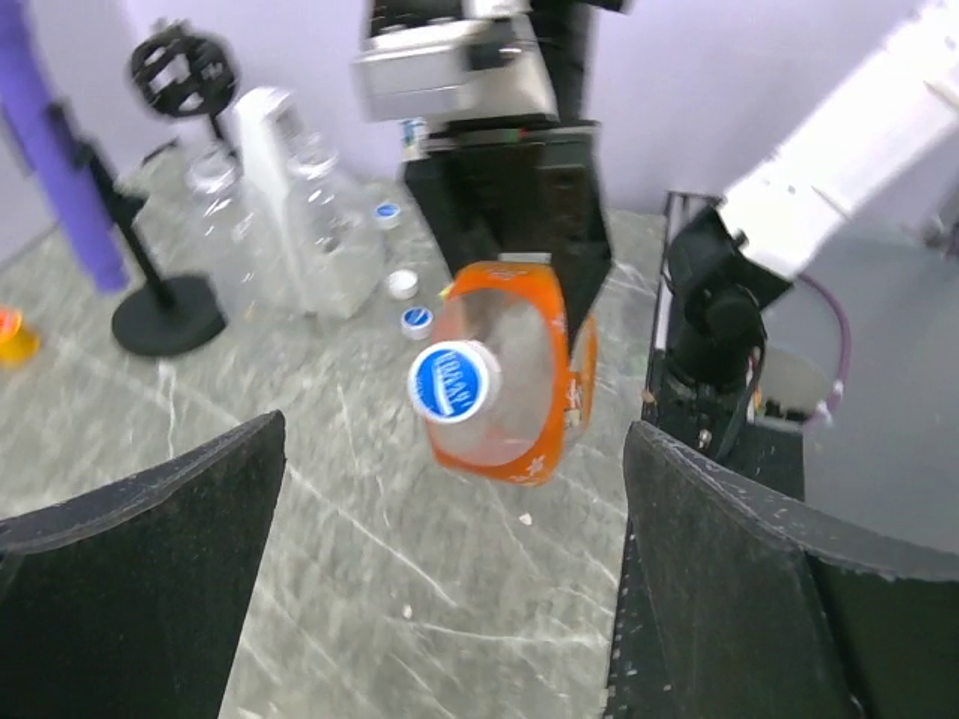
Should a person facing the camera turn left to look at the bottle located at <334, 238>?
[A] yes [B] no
[B]
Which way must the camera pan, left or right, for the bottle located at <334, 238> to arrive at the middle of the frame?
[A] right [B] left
[B]
